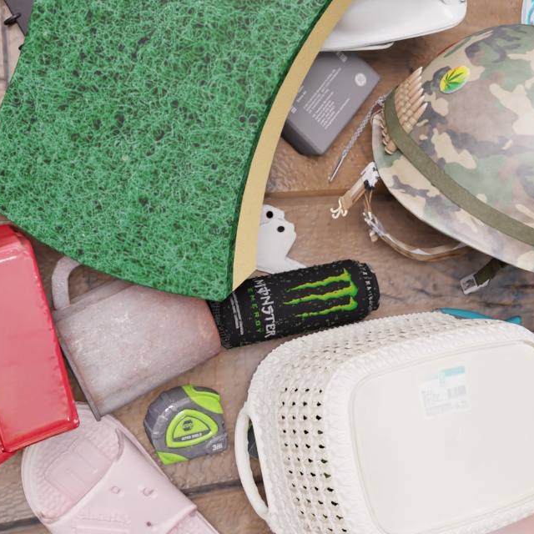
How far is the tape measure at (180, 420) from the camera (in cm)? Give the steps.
Edges: (145, 431), (223, 413)
Physical size ≈ 6.5 cm
Apparent size = √((223 − 145)² + (431 − 413)²) = 80 px
Focal length ≈ 770 px
Distance from the camera = focal length × physical size ÷ apparent size = 770 × 6.5 ÷ 80 = 62.6 cm
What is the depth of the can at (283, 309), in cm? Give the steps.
Edges: (213, 318), (378, 284)
Physical size ≈ 13.8 cm
Apparent size = √((378 − 213)² + (318 − 284)²) = 168 px
Distance from the camera = focal length × physical size ÷ apparent size = 770 × 13.8 ÷ 168 = 63.2 cm
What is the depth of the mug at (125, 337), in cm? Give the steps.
Edges: (62, 257), (136, 399)
Physical size ≈ 11.8 cm
Apparent size = √((136 − 62)² + (399 − 257)²) = 160 px
Distance from the camera = focal length × physical size ÷ apparent size = 770 × 11.8 ÷ 160 = 56.8 cm
